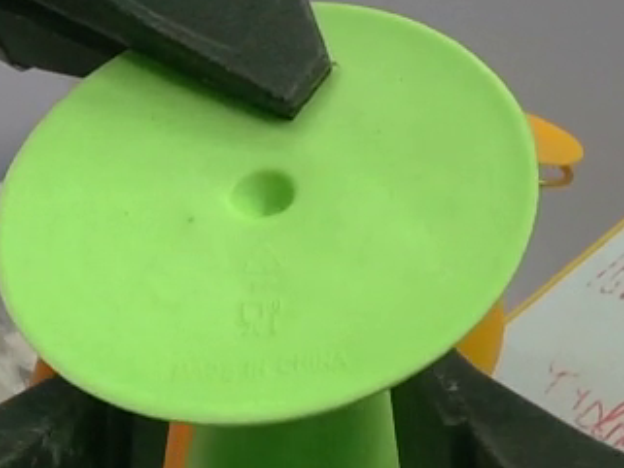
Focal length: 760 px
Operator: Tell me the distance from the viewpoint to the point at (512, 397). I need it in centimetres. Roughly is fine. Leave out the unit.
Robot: 10
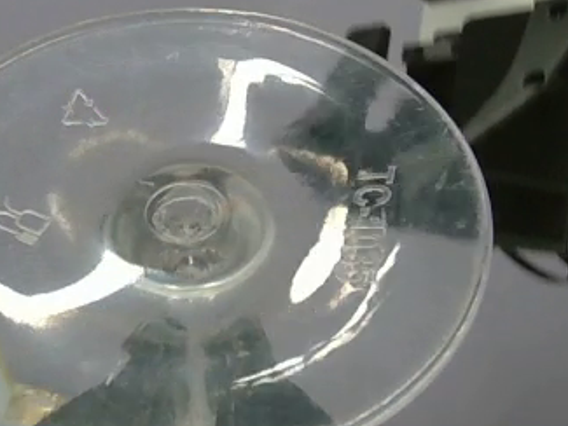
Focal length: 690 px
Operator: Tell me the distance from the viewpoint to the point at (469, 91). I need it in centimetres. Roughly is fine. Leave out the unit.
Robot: 29
